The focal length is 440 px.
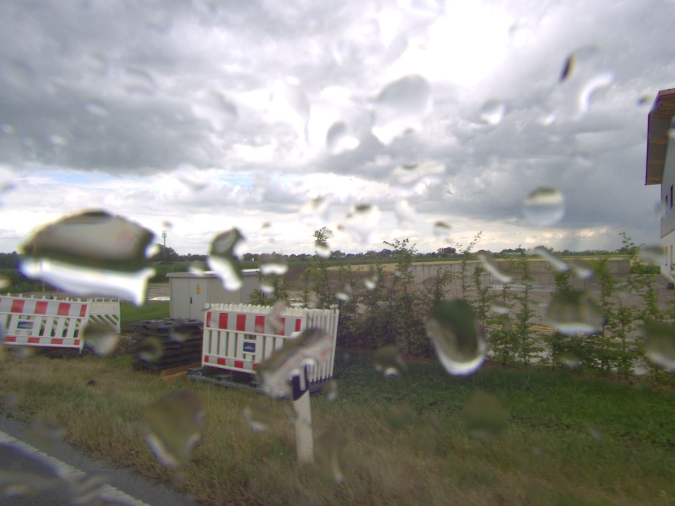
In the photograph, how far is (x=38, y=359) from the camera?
28.1ft

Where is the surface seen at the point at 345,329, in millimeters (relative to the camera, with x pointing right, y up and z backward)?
(173, -1427, -8368)

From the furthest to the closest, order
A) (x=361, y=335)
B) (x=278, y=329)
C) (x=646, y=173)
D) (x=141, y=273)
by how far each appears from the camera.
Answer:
(x=141, y=273)
(x=646, y=173)
(x=361, y=335)
(x=278, y=329)

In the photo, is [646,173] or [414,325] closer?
[414,325]

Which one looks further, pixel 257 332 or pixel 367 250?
pixel 367 250

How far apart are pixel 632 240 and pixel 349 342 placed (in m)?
4.96

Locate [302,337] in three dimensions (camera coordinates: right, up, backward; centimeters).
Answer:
(-48, -116, -620)

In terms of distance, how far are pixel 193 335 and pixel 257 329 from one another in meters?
1.98

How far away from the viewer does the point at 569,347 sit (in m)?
6.05

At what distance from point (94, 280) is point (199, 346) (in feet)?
135

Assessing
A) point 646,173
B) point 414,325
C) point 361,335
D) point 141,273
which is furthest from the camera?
point 141,273

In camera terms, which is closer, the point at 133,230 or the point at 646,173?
the point at 133,230

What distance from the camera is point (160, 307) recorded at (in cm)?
1939

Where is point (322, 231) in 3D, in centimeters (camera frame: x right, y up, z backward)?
(-29, 40, -866)

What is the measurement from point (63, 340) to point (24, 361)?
127 centimetres

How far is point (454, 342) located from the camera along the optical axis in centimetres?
684

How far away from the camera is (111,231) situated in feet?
59.7

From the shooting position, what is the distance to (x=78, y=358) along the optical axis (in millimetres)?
8771

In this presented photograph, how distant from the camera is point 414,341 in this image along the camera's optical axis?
24.8 ft

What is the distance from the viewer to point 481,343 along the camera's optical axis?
6.83 m

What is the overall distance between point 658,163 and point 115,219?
3736 cm

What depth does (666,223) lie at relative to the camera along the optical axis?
99.2 feet

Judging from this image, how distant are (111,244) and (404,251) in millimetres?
14749
